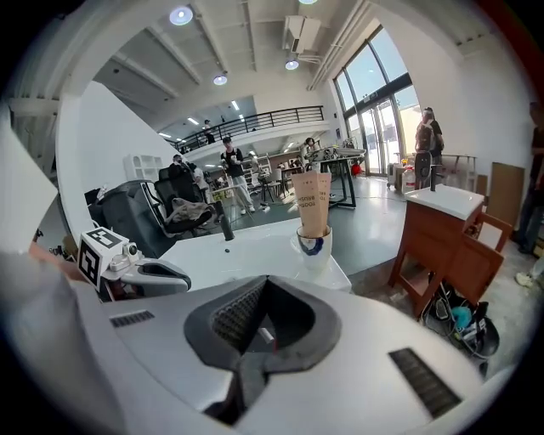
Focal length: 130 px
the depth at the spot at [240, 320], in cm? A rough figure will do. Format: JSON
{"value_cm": 7}
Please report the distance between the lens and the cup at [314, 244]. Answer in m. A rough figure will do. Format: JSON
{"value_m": 0.24}
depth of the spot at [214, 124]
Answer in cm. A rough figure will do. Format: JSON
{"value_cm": 557}
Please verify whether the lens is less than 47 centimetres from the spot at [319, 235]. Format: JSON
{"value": true}
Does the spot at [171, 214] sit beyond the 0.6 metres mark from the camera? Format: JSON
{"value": true}
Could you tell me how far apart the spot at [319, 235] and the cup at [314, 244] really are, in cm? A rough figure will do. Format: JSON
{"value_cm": 3}
